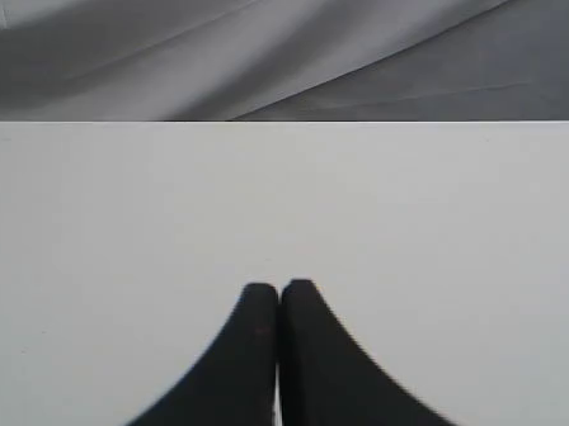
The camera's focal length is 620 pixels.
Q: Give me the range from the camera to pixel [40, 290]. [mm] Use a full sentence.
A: Pixel [40, 290] lies at roughly 464 millimeters from the camera.
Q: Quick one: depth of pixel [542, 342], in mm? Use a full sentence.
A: The distance from the camera to pixel [542, 342] is 378 millimeters.
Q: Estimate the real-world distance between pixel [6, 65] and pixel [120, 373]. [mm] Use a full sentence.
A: The distance separating pixel [6, 65] and pixel [120, 373] is roughly 943 millimeters.
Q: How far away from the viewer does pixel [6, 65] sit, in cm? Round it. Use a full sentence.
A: From the lens, pixel [6, 65] is about 115 centimeters away.
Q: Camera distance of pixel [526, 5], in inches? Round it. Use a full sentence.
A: In this image, the depth of pixel [526, 5] is roughly 44 inches.
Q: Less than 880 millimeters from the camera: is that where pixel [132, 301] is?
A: yep
